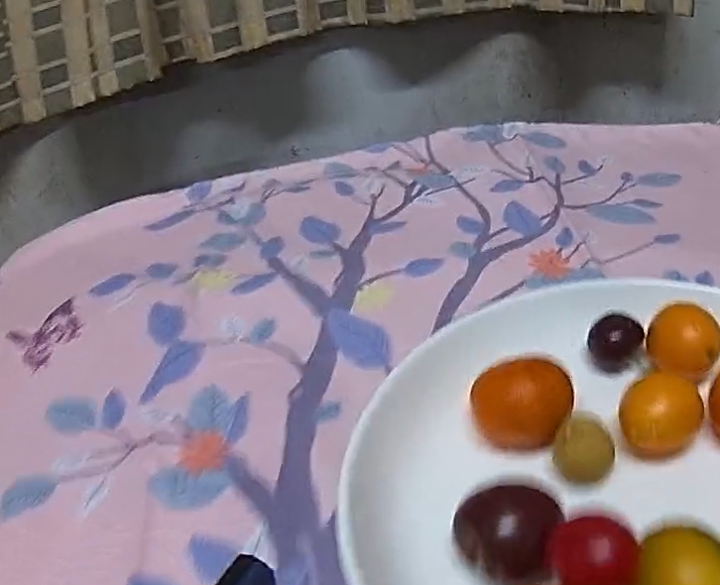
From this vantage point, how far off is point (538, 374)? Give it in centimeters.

23.8

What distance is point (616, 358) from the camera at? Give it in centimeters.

27.1

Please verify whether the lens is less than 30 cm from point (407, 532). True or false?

True.

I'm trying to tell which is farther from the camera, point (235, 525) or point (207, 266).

point (207, 266)

